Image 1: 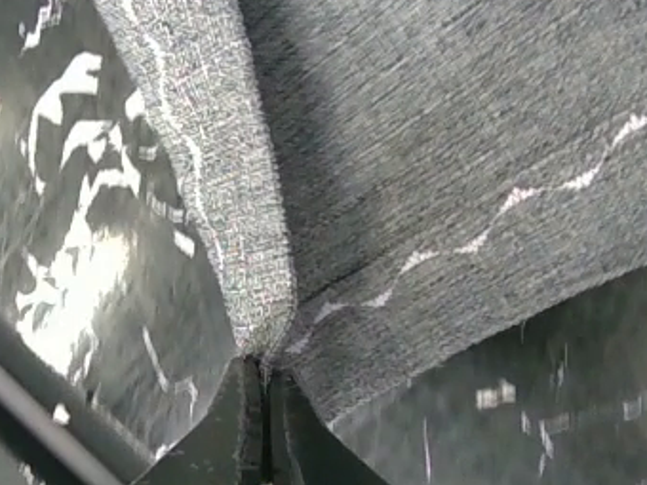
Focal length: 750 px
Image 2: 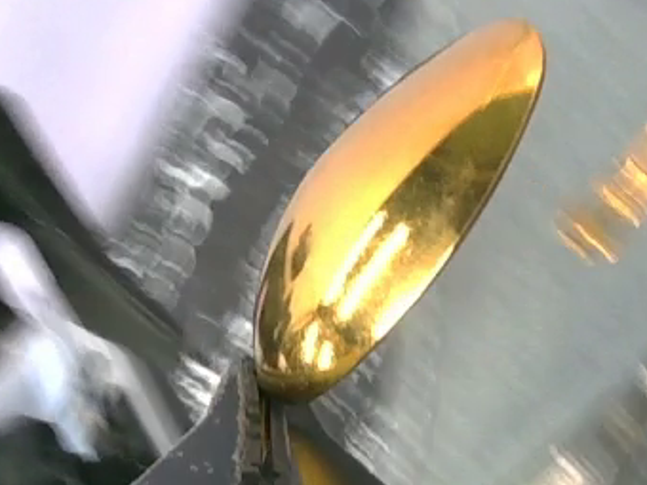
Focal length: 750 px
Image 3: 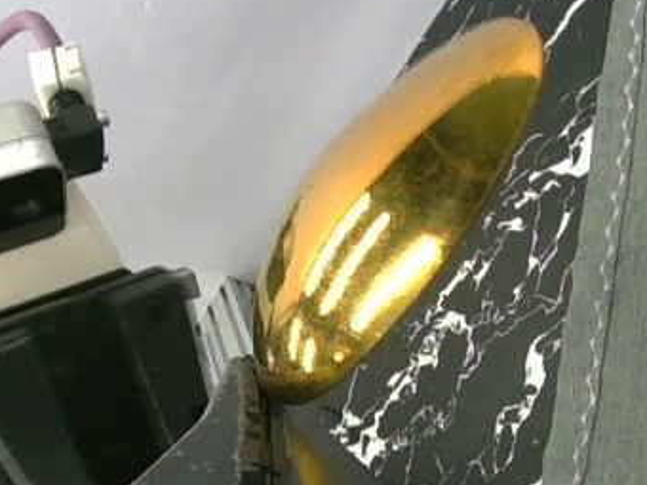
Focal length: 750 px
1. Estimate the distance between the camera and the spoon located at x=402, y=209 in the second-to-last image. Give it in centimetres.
That's 11 cm.
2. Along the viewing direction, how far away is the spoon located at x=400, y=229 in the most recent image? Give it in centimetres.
I'd estimate 11 cm.
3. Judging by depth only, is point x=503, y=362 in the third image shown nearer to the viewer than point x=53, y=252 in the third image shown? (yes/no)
No
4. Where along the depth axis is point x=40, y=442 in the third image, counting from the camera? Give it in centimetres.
The camera is 20 cm from point x=40, y=442 in the third image.
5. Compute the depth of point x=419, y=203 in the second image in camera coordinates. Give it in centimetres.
11 cm, roughly.
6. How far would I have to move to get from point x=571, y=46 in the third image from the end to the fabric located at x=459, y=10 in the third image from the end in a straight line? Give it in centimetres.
It's about 2 cm.
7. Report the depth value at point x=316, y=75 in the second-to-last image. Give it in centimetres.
Close to 58 cm.
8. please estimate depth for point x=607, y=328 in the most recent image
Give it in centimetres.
The camera is 42 cm from point x=607, y=328 in the most recent image.
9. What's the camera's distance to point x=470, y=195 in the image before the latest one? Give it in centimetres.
Estimated at 12 cm.
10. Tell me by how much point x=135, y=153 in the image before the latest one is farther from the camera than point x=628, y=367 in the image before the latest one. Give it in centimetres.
About 38 cm further away.
